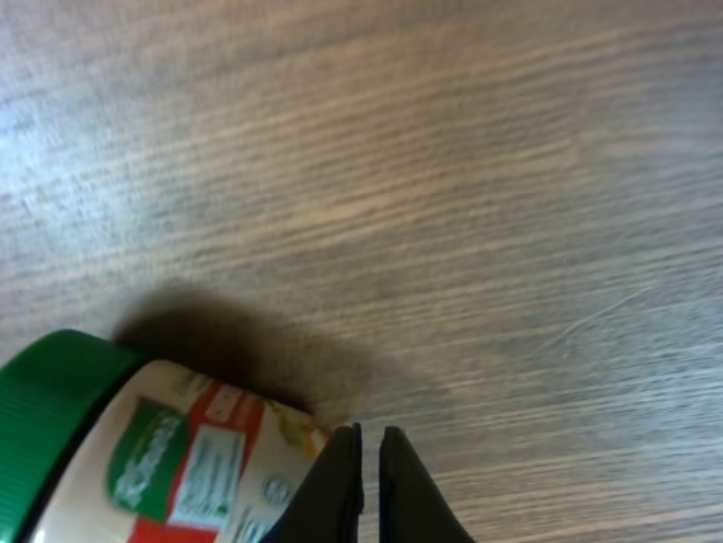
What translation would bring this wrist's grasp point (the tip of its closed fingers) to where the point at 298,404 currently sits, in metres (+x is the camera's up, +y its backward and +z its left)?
(-0.009, -0.064, 0.021)

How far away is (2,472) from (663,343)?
6.76 inches

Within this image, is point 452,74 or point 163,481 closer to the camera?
point 163,481

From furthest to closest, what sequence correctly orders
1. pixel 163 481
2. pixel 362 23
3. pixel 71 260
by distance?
1. pixel 71 260
2. pixel 362 23
3. pixel 163 481

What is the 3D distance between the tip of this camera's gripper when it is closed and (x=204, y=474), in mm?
38

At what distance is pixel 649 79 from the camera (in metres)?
0.128

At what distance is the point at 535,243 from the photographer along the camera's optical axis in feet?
0.464

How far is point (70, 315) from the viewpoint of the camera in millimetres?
153

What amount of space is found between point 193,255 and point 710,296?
0.155 m

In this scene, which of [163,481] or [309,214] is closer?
[163,481]

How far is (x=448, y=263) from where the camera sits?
0.144 metres

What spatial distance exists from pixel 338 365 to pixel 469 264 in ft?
0.169

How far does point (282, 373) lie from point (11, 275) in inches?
3.47

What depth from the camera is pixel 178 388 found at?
0.119m

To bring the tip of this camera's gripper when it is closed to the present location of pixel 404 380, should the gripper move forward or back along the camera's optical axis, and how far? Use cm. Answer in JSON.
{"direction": "forward", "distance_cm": 6.0}

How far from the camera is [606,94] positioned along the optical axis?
0.424ft

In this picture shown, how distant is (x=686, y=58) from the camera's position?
126 mm

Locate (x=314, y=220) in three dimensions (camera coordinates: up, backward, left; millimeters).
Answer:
(15, -142, 14)

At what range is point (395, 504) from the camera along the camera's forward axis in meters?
0.064

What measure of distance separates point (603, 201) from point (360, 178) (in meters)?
0.069

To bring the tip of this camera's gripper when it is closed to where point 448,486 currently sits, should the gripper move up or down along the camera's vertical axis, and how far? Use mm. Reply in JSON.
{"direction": "down", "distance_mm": 38}

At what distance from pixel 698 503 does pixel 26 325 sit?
230mm

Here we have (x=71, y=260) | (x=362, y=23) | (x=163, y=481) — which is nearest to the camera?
(x=163, y=481)

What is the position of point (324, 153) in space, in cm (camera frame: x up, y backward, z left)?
(3.3, -13.6, 1.0)

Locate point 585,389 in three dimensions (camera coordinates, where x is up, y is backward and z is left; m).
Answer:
(-0.038, -0.154, -0.071)

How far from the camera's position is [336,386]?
156mm
